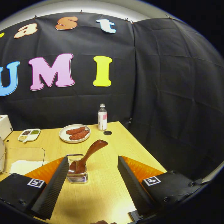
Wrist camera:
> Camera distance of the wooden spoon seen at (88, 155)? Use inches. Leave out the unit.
10.2
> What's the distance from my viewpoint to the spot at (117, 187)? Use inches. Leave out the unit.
9.8
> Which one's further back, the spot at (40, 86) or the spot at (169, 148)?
spot at (169, 148)
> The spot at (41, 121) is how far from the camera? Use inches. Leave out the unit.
26.3
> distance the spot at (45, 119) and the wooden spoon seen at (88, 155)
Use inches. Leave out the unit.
25.2
